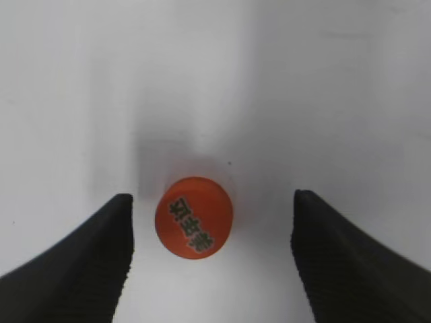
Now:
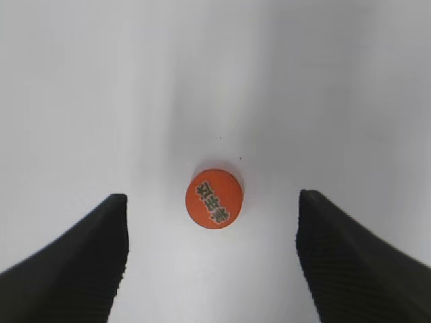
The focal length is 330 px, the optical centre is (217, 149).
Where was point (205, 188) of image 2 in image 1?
[180, 205]
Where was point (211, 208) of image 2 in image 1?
[190, 232]
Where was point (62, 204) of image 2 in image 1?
out of view
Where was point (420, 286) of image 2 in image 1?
on the gripper
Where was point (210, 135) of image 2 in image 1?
[186, 133]
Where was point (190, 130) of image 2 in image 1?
[159, 126]
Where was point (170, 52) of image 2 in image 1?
[125, 18]
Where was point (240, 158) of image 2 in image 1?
[229, 162]
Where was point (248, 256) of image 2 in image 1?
[242, 289]
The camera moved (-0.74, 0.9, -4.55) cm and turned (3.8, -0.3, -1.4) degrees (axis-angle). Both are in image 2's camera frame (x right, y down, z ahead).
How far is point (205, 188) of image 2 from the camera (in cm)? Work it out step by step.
Match in image 1: (180, 205)
Lens distortion: small
Without the rotation = (180, 205) rotated by (-3.8, 0.3, 1.4) degrees = (180, 227)
Disparity in y = 227 - 188 = 39 px
Pixels from centre = 227 - 149 = 78 px
Depth = (focal length * move down - pixels from centre * move ahead) / disparity = (330 * 0.9 - 78 * (-4.55)) / 39 = (297 - (-354.9)) / 39 = 651.9 / 39 = 16.7 cm
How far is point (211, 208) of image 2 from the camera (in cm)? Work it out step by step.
Match in image 1: (190, 232)
Lens distortion: small
Without the rotation = (190, 232) rotated by (-3.8, 0.3, 1.4) degrees = (189, 255)
Disparity in y = 255 - 208 = 47 px
Pixels from centre = 255 - 149 = 106 px
Depth = (focal length * move down - pixels from centre * move ahead) / disparity = (330 * 0.9 - 106 * (-4.55)) / 47 = (297 - (-482.3)) / 47 = 779.3 / 47 = 16.6 cm
